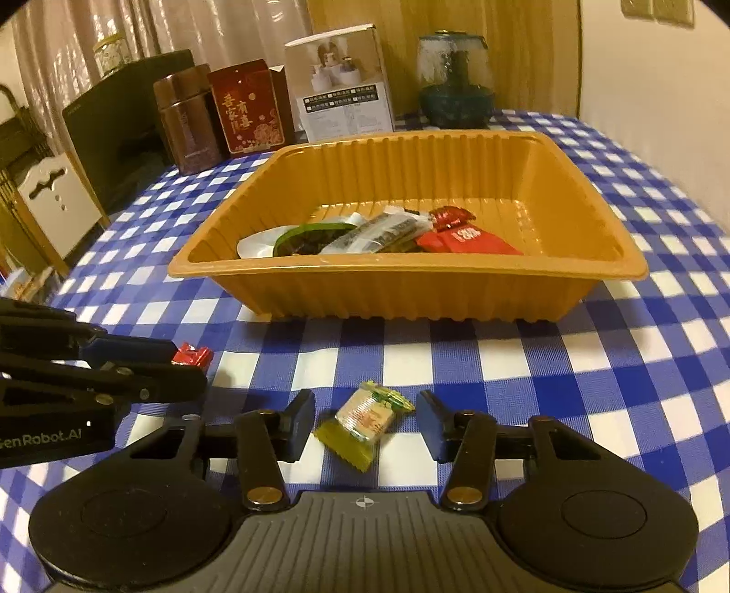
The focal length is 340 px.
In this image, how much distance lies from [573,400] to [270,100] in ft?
1.830

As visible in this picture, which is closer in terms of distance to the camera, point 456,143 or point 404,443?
point 404,443

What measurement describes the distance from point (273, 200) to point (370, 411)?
0.214m

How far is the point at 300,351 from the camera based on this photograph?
0.210 metres

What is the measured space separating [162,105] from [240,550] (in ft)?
2.117

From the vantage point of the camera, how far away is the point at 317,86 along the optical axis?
1.356ft

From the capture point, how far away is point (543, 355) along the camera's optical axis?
17.8 cm

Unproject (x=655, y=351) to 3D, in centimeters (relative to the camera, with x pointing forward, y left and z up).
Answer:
(16.0, -18.7, -2.3)

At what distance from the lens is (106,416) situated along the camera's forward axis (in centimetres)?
8.5

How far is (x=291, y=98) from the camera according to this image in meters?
0.488

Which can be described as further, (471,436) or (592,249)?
(592,249)

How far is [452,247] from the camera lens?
22.3cm

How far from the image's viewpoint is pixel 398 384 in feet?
0.596

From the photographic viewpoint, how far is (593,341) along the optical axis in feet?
0.579

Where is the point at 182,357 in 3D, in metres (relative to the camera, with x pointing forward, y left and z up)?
(0.163, 0.097, -0.022)

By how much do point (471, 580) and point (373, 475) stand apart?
0.118 metres

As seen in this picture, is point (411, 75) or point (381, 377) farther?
point (411, 75)

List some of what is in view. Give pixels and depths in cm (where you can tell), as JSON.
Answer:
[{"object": "orange plastic tray", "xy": [410, 292], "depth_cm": 18.4}, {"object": "chair", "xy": [54, 200]}]
